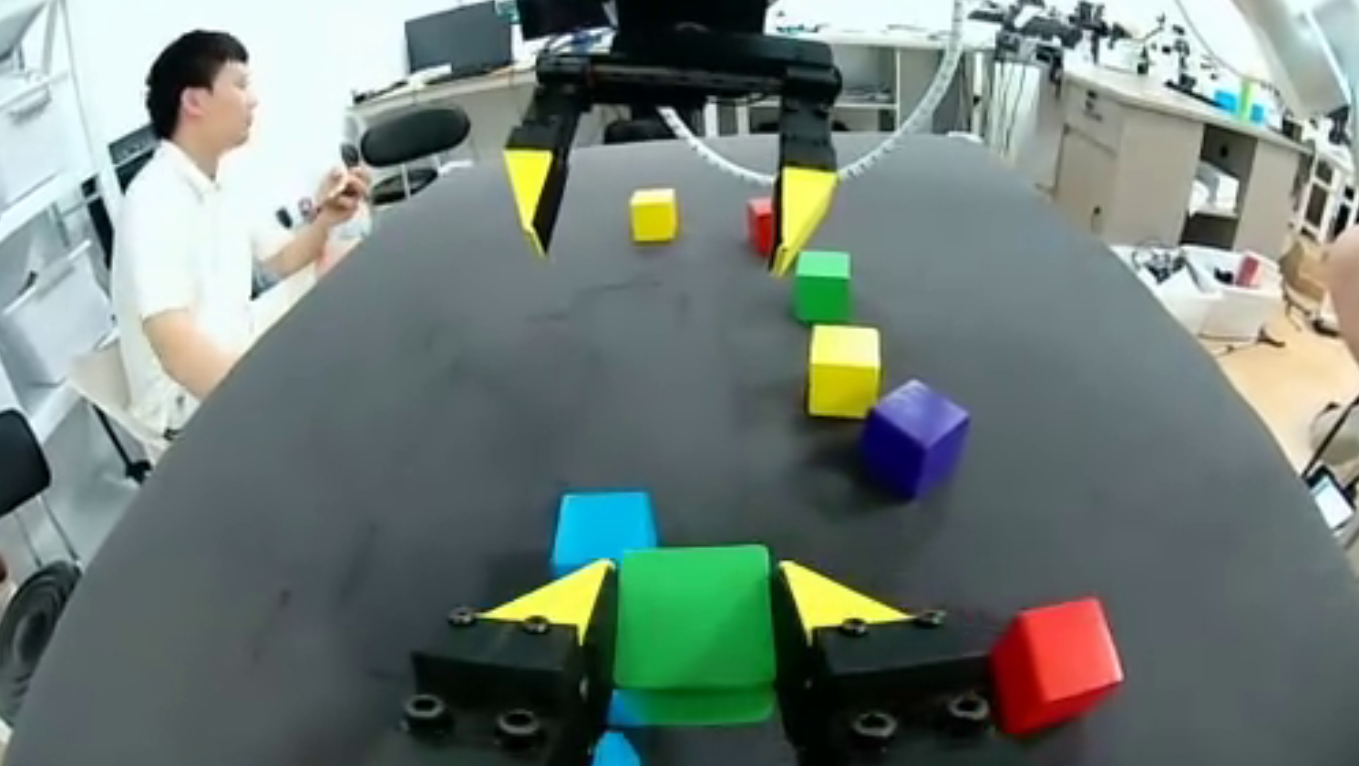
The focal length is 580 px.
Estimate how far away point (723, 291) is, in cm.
36.3
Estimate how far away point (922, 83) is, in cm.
239.2
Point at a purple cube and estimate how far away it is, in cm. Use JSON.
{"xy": [914, 433], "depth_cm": 20.3}
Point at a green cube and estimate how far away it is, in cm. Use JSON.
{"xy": [821, 272], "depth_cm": 31.0}
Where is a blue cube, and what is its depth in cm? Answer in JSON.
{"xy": [602, 523], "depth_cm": 18.3}
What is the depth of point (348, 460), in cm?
25.7
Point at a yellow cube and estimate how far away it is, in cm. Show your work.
Position in the image: (846, 351)
Endpoints: (843, 326), (843, 417)
Size in the image = 417 - 326 = 91 px
Actual size ≈ 4.1 cm
Distance = focal length · actual size / size in the image = 580 · 4.1 / 91 = 26.1 cm
